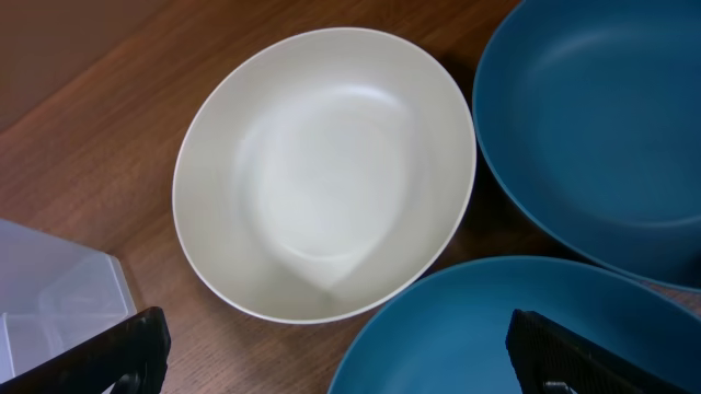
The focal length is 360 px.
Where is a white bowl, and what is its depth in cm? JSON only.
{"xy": [326, 159], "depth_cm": 27.8}
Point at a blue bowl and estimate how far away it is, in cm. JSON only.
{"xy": [587, 91], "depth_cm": 24.4}
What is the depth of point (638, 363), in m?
0.182
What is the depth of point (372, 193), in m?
0.259
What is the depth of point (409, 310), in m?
0.194
